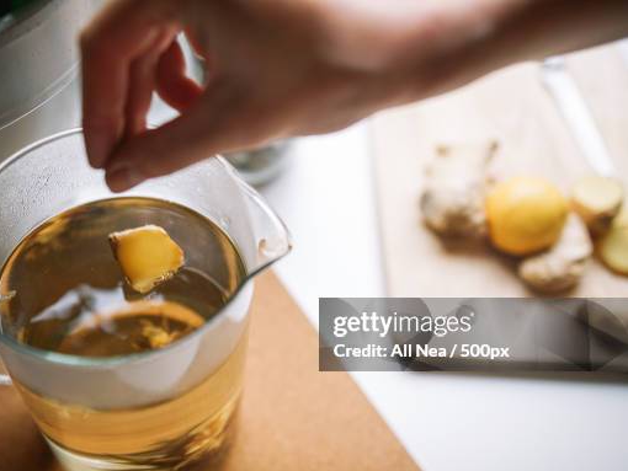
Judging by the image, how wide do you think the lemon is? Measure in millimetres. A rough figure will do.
53 millimeters
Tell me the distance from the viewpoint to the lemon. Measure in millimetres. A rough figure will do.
721 millimeters
